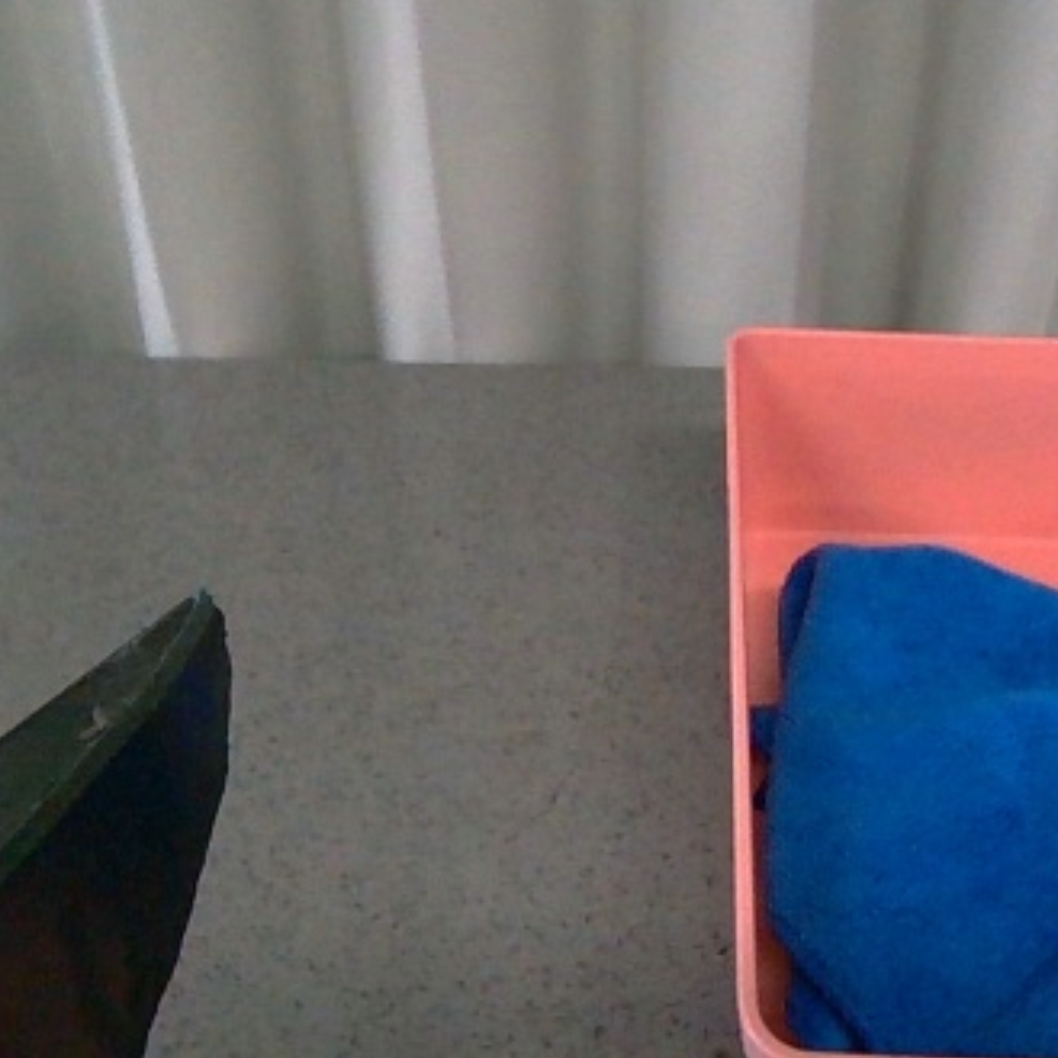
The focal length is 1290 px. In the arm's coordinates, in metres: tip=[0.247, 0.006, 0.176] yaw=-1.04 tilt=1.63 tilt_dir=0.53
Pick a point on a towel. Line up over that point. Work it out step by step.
Towel: pixel (1049, 805)
Where the gripper would land: below the image
Error right in the image ≈ 0.111 m
Error up in the image ≈ 0.199 m
Image right, in the arm's axes = (cos(yaw), sin(yaw)) = (cos(-1.04), sin(-1.04)) = (0.506, -0.862)
Image up, in the arm's axes = (-sin(yaw), cos(yaw)) = (0.862, 0.506)
Move = error right × image right + error up × image up = 0.111 × (0.506, -0.862) + 0.199 × (0.862, 0.506) = (0.228, 0.005) m
Target = tip + move = (0.247, 0.006) + (0.228, 0.005) = (0.475, 0.011) m
Length of the move = √(0.228² + 0.005²) = 0.228 m
Lined up before the move (within 0.02 m)? 0.228 ≥ 0.02, so no
